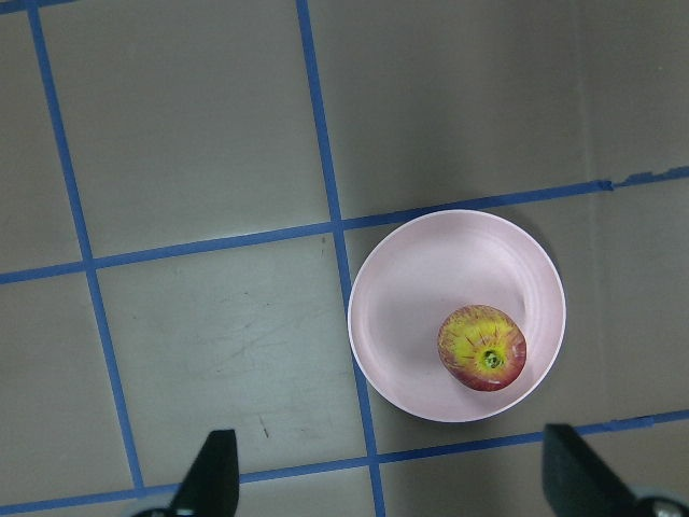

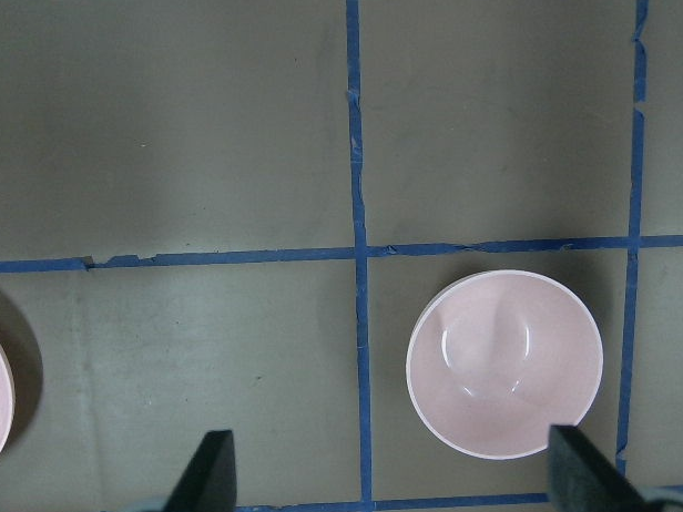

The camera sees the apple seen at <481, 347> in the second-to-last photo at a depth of 16.2 inches.
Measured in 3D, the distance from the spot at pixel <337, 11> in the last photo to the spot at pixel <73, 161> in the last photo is 9.8 inches.
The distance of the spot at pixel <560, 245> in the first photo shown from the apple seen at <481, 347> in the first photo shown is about 5.5 inches.
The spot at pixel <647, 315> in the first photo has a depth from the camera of 19.0 inches.
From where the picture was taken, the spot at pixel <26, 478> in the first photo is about 20.1 inches away.
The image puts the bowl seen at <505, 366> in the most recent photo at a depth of 17.9 inches.
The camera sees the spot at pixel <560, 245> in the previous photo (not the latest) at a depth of 18.6 inches.
